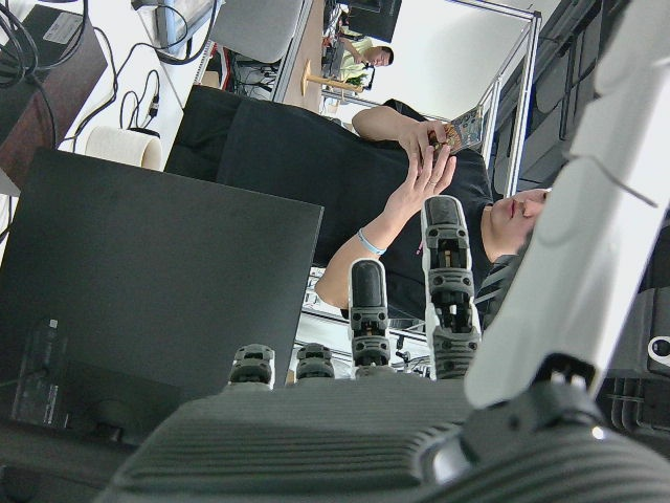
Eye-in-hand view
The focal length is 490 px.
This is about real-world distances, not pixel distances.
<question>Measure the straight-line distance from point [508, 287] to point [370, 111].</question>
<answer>48.7in</answer>
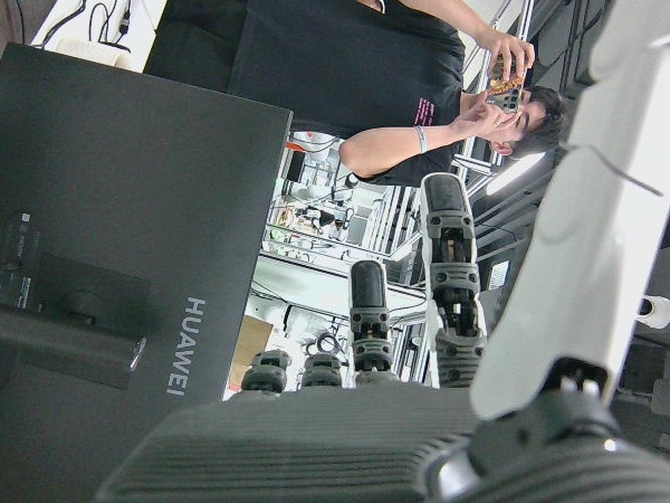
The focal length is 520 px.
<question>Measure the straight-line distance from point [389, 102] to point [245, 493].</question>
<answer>53.1in</answer>
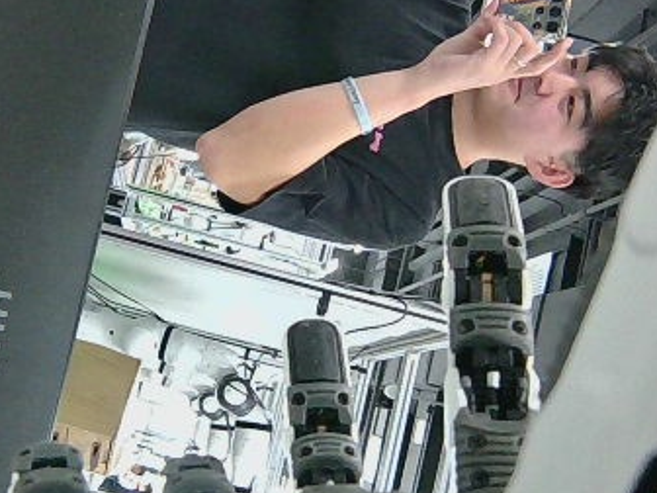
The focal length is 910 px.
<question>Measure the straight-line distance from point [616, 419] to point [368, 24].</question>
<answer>47.6in</answer>
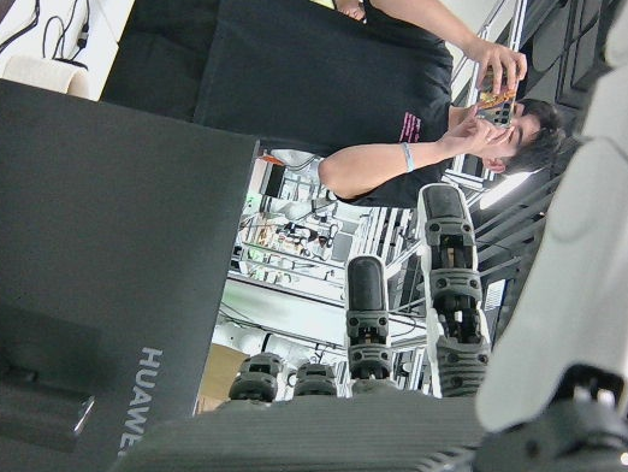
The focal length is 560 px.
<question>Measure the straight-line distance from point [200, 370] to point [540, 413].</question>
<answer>19.1in</answer>
